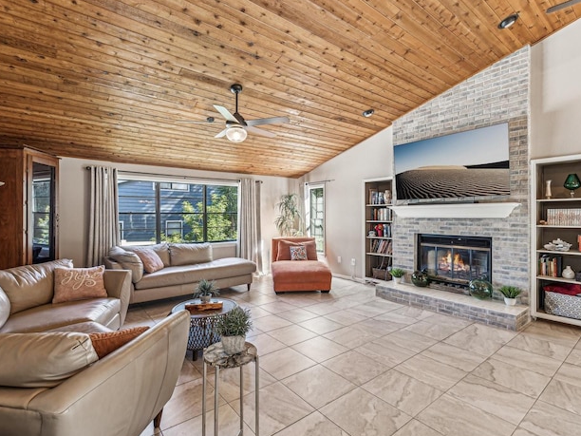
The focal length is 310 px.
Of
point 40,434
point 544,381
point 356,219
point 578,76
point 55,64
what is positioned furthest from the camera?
point 356,219

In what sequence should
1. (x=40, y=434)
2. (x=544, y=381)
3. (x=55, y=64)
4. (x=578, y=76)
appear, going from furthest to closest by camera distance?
(x=578, y=76), (x=55, y=64), (x=544, y=381), (x=40, y=434)

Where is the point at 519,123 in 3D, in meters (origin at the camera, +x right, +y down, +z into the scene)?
(2.92, -1.21, 3.91)

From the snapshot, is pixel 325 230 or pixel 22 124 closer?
pixel 22 124

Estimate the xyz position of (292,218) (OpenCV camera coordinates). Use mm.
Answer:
(54, 2, 7172)

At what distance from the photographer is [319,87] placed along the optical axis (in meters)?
4.08

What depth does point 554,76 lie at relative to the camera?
380 centimetres

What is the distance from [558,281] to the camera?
3861 mm

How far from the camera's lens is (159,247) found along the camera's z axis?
17.4ft

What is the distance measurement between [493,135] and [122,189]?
6669 mm

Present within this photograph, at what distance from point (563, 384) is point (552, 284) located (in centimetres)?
199

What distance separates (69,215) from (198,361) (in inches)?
139

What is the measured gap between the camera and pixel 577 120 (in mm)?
3629

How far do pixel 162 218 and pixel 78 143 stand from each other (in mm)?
2147

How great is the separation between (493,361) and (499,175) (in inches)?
94.6

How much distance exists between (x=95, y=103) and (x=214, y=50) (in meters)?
1.64

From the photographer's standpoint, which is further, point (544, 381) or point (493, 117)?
point (493, 117)

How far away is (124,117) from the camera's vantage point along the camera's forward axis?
4.00m

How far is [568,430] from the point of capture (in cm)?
198

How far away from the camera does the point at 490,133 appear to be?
13.5ft

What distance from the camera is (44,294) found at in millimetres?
3107

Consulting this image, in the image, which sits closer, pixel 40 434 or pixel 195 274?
pixel 40 434

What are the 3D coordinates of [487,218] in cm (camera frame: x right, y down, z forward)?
(270, 0, 419)
